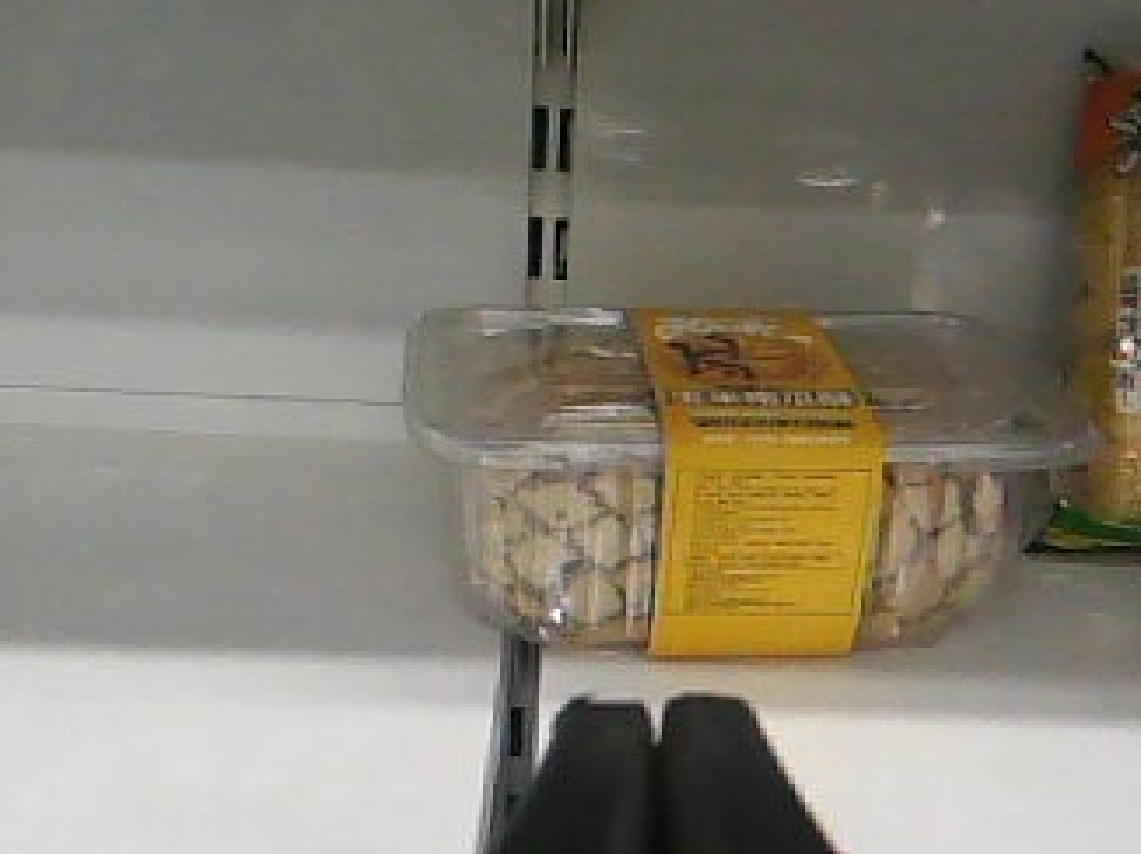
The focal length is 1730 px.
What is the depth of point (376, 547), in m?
0.683
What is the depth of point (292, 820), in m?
0.506
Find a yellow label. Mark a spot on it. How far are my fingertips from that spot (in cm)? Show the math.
Where the fingertips would meet: at (662, 826), depth ~ 12.0 cm
Yellow label: at (775, 449), depth ~ 56.1 cm
Forward = object depth - fingertip depth = 56.1 - 12.0 = 44.1 cm
Right of the fingertips ~ 3.7 cm
Down from the fingertips ~ -1.2 cm
Total distance = sqrt(forward**2 + right**2 + down**2) = sqrt(44.1**2 + 3.7**2 + (-1.2)**2) = 44.3 cm
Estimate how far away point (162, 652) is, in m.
0.594
